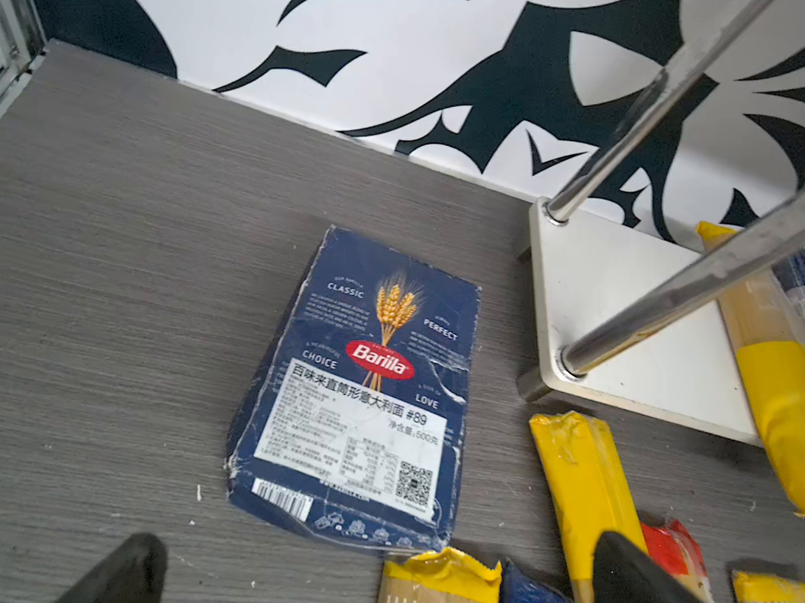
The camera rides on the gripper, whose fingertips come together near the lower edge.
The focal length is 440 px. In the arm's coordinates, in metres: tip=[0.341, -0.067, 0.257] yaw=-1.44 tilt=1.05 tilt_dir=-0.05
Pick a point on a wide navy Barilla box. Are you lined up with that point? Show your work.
Wide navy Barilla box: at (349, 425)
Spot straight below the gripper: (258, 593)
Offset right in the picture ≈ 0.041 m
Offset up in the picture ≈ 0.087 m
Picture right, in the arm's axes = (cos(yaw), sin(yaw)) = (cos(-1.44), sin(-1.44)) = (0.130, -0.991)
Picture up, in the arm's axes = (-sin(yaw), cos(yaw)) = (0.991, 0.130)
Move = offset right · picture right + offset up · picture up = 0.041 · (0.130, -0.991) + 0.087 · (0.991, 0.130) = (0.092, -0.029) m
New position = tip + move = (0.341, -0.067) + (0.092, -0.029) = (0.433, -0.096) m
Length of the move = √(0.092² + (-0.029)²) = 0.096 m
Lined up (within 0.02 m)? 0.096 ≥ 0.02, so no
